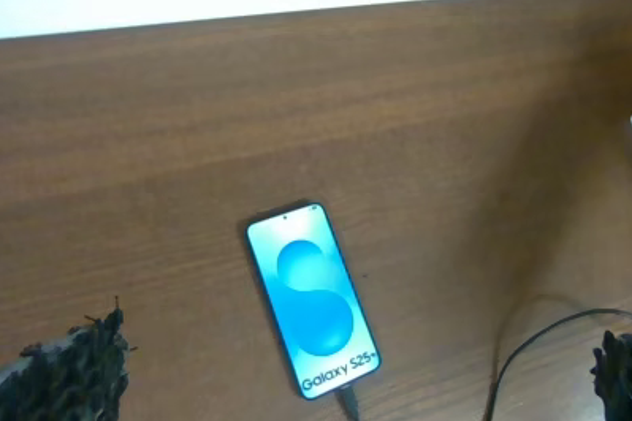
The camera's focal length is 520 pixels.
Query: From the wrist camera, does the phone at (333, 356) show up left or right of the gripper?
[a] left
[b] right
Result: a
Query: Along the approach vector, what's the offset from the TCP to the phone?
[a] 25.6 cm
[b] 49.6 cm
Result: a
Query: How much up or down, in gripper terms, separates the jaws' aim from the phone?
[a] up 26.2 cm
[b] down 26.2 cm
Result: b
